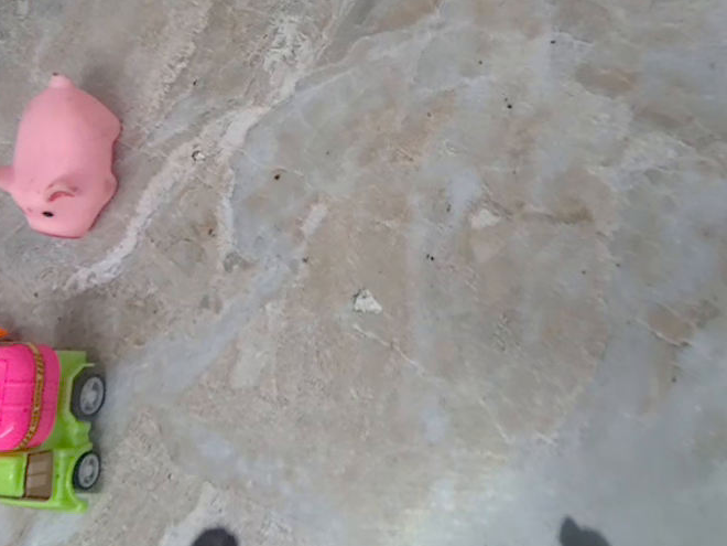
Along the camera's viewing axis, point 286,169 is 9.4 in out.
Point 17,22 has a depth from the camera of 10.9 in.
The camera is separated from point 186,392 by 9.9 in.
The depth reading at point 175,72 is 9.9 in.
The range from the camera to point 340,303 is 9.1 in.
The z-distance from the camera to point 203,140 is 9.8 in.
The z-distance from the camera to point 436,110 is 8.6 in.
